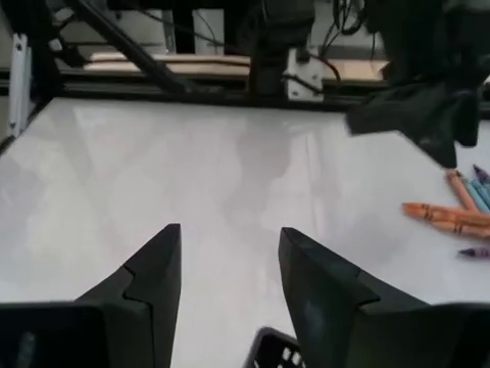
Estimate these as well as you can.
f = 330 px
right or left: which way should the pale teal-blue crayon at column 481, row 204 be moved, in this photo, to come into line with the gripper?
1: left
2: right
1
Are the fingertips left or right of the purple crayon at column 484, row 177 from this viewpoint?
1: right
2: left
2
